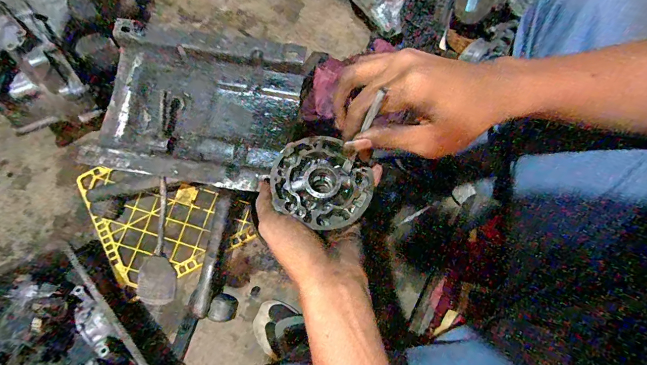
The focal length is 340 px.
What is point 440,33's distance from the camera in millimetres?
766

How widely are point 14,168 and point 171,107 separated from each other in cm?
68.6

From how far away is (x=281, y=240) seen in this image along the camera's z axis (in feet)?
0.897

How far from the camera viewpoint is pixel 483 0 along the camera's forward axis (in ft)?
2.338

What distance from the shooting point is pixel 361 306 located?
27.3 cm

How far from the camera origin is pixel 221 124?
15.80 inches

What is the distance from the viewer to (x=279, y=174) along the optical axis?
317mm

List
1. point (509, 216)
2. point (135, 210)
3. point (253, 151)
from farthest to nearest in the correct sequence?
1. point (135, 210)
2. point (509, 216)
3. point (253, 151)

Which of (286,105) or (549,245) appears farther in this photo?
(549,245)

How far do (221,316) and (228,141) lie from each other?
449 mm

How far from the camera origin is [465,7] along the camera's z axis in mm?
733

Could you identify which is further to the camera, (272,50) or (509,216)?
(272,50)

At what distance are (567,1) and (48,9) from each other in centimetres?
100.9

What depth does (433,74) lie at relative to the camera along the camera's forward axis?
0.236 m

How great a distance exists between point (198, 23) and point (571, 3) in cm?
83.4

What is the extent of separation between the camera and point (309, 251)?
27.5 centimetres

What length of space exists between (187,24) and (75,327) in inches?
28.28

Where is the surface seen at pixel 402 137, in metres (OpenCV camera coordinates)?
(0.061, -0.035, 0.260)

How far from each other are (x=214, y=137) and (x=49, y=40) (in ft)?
1.572

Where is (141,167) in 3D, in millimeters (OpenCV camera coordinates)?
(-198, -16, 367)

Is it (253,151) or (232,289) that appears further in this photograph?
(232,289)

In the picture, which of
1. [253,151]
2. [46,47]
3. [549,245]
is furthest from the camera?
[46,47]

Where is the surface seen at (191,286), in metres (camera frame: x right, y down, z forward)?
(-0.295, 0.232, 0.748)
